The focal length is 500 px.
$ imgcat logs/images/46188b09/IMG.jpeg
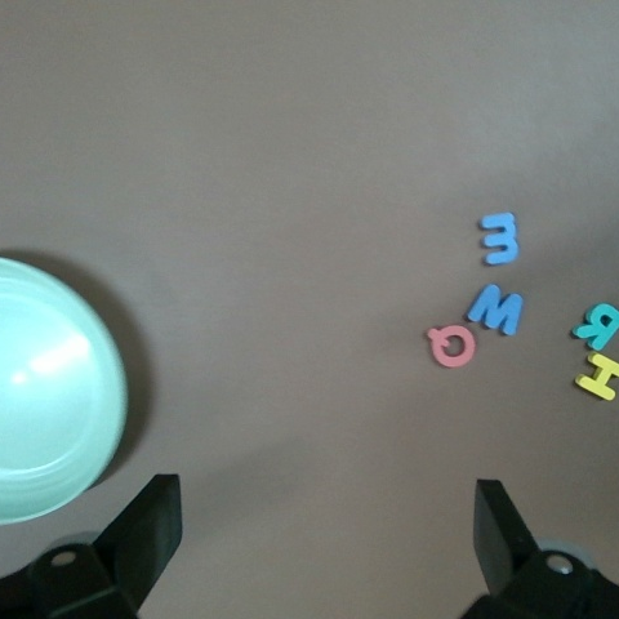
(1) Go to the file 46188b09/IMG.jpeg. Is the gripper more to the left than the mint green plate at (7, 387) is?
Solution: no
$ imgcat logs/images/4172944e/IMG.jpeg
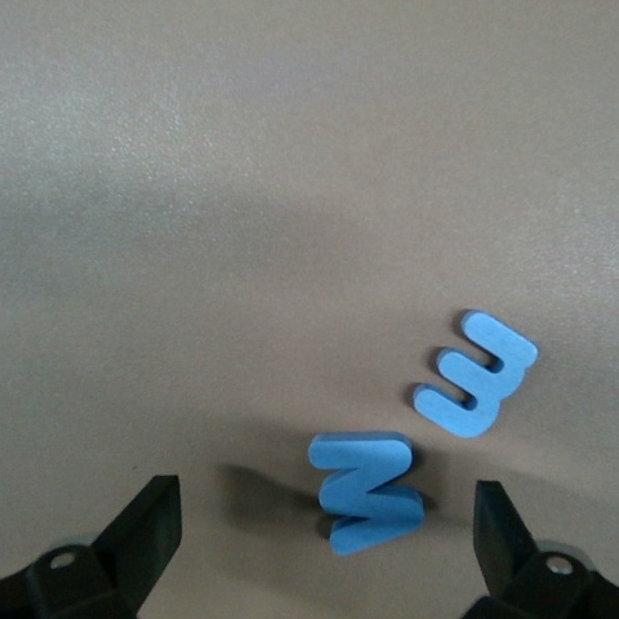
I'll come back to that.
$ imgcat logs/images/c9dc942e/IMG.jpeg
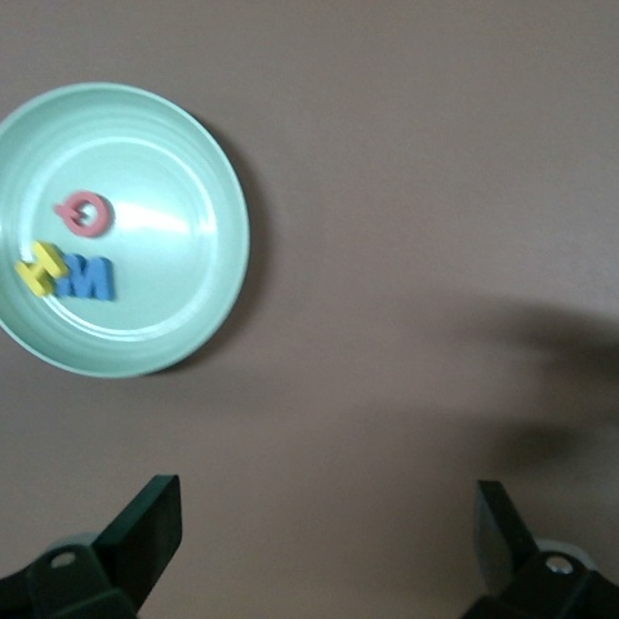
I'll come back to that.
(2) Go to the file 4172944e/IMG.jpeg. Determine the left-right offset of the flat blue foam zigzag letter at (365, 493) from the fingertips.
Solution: 12 millimeters right to line up with the flat blue foam zigzag letter at (365, 493).
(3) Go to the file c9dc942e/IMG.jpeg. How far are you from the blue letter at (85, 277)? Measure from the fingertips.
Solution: 283 millimeters.
